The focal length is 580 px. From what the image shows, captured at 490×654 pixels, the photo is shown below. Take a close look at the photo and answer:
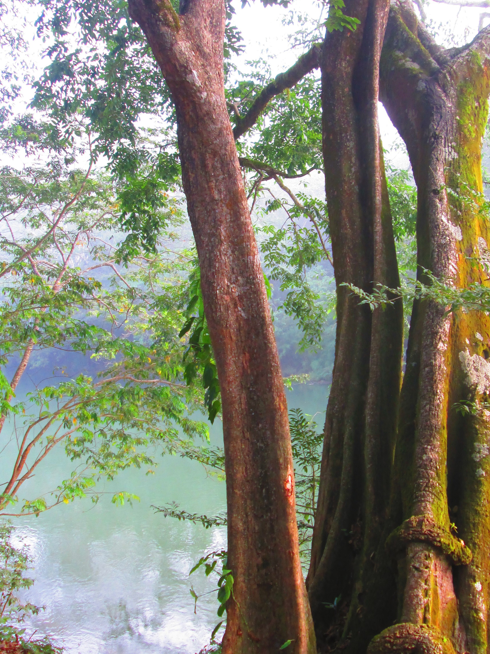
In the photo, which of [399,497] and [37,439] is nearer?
[399,497]

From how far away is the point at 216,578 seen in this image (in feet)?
25.9

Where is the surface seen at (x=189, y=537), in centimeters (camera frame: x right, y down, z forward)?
(-81, 313, 896)

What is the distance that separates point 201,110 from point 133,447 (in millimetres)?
5165

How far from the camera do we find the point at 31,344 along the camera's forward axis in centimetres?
524

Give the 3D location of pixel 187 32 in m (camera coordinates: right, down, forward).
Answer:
(-0.20, -1.05, 2.05)

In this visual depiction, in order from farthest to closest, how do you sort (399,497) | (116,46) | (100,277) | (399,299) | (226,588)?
(100,277) > (116,46) > (399,299) > (399,497) > (226,588)

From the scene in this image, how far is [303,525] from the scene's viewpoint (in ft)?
12.0

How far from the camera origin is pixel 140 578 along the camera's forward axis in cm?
785

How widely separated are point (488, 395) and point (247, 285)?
110 centimetres

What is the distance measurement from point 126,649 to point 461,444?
5329mm

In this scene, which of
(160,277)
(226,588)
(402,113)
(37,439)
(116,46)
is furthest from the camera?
(160,277)

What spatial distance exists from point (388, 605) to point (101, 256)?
5.84 metres

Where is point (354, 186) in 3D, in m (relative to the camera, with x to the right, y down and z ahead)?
(0.57, -0.74, 3.01)

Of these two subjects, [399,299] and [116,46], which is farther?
[116,46]

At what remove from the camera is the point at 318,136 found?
4.60 metres

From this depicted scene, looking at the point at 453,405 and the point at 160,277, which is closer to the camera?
the point at 453,405

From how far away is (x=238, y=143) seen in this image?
4.86m

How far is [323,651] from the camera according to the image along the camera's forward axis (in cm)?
225

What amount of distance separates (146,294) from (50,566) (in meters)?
4.16

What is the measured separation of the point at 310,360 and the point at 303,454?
18.6 meters

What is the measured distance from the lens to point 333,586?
2.41 m

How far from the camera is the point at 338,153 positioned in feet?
10.0
